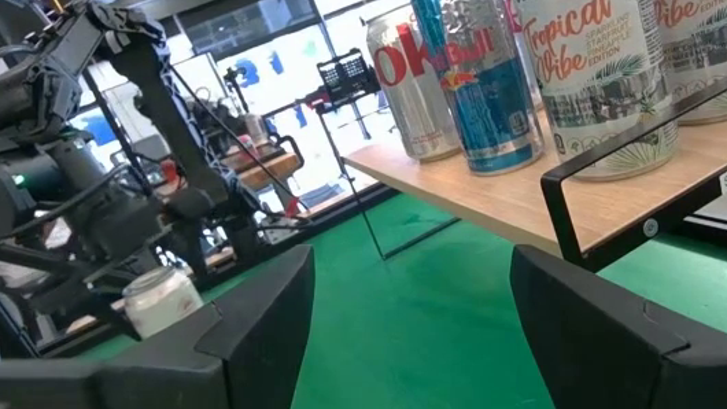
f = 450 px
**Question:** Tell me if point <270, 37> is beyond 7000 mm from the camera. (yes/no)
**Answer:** No.

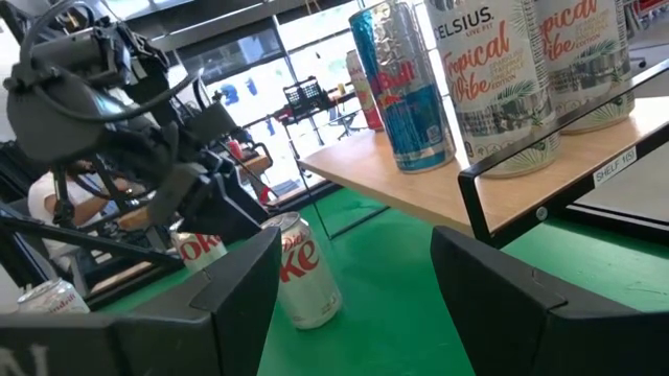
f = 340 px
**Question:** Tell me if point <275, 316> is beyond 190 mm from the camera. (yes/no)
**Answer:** Yes.

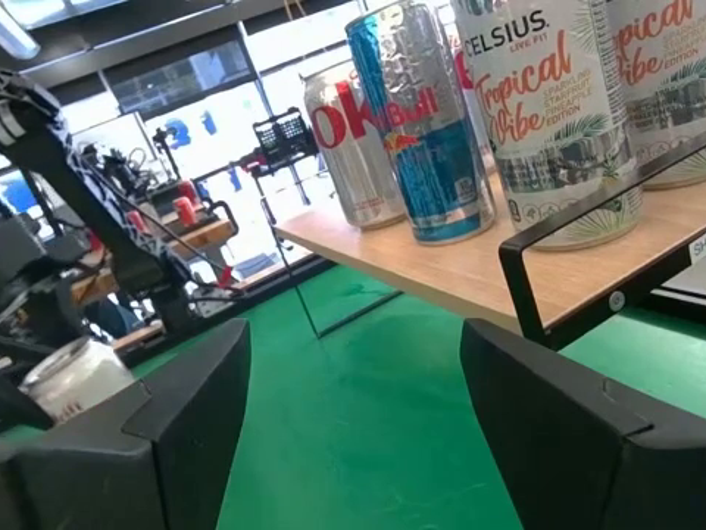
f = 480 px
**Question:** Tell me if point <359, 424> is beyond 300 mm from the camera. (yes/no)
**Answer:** Yes.

